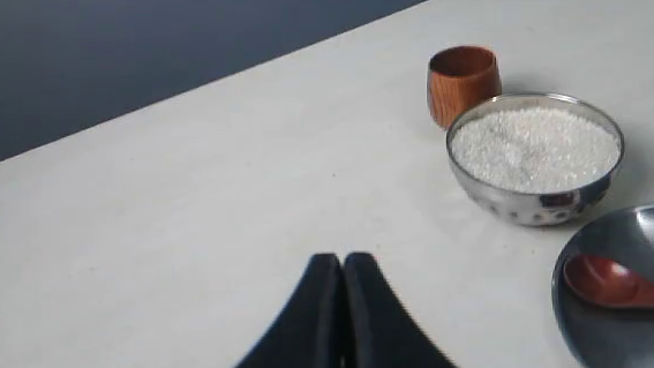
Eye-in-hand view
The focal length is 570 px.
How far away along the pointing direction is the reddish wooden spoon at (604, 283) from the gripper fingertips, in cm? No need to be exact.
25 centimetres
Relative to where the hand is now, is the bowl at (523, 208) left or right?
Right
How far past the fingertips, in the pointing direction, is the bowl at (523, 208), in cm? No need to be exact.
30 centimetres
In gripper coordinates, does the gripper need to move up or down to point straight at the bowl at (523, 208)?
Down
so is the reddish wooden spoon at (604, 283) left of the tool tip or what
Nope
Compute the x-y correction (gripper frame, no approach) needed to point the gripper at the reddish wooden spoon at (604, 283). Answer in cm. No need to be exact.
Right 19 centimetres / down 17 centimetres
